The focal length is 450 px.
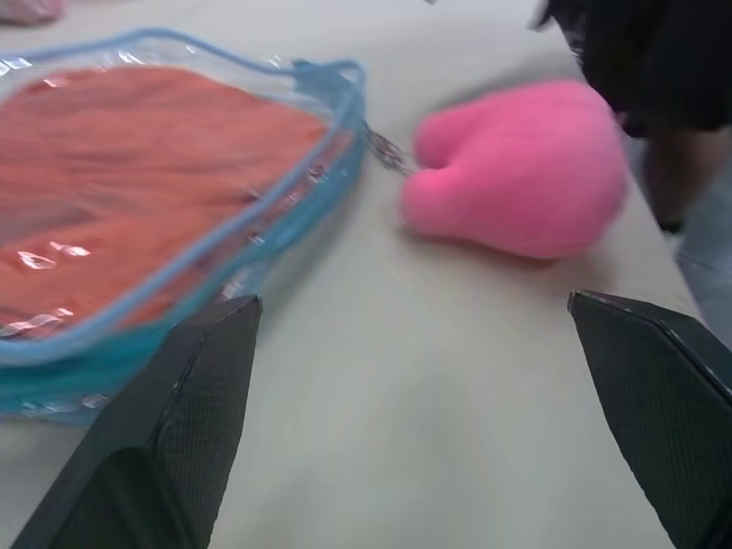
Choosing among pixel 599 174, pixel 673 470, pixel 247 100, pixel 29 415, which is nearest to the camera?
pixel 673 470

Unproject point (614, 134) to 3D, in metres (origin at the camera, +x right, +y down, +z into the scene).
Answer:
(0.100, -0.057, 0.180)

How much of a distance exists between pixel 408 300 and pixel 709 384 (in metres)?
0.125

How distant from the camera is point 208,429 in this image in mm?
69

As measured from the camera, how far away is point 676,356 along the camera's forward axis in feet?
0.220

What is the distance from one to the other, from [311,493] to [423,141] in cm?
18.1

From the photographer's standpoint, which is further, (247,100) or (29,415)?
(247,100)

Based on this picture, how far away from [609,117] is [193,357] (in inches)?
7.51

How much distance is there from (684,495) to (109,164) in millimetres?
230

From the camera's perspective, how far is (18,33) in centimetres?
41.9

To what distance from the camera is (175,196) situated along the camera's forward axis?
19.0 cm

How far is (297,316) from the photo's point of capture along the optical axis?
0.561 ft

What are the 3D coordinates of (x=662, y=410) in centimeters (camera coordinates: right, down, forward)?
(4.7, 2.1, 7.0)

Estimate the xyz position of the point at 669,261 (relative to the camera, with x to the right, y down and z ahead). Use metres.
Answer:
(0.145, -0.007, 0.212)

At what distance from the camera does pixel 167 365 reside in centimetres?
6.5

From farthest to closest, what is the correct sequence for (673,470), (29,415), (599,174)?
(599,174) → (29,415) → (673,470)

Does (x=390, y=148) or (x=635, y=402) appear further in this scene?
(x=390, y=148)

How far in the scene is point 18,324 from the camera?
130mm

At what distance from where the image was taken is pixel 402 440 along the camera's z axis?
0.134 metres

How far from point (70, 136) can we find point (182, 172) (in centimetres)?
6.7

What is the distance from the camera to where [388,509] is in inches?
4.56

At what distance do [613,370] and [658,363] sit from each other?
0.043ft

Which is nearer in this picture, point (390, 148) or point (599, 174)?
point (599, 174)
